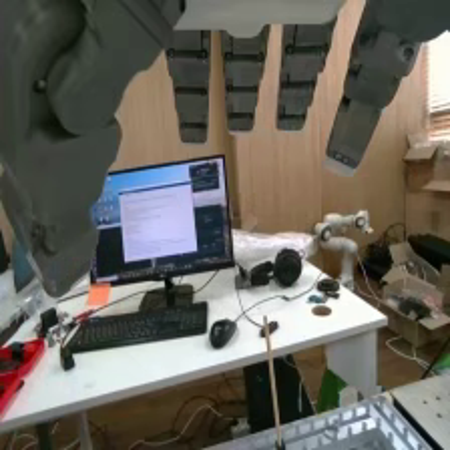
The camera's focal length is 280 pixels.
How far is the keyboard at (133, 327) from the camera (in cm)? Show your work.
Actual span ~ 43.3 cm
Opposite edges: (72, 337), (205, 317)
Apparent span = sqrt((205 - 72)**2 + (337 - 317)**2) = 134 px
Distance = focal length * actual span / apparent span = 280 * 43.3 / 134 = 90.5 cm
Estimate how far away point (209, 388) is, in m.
1.779
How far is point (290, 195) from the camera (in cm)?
271.4
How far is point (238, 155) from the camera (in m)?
2.567
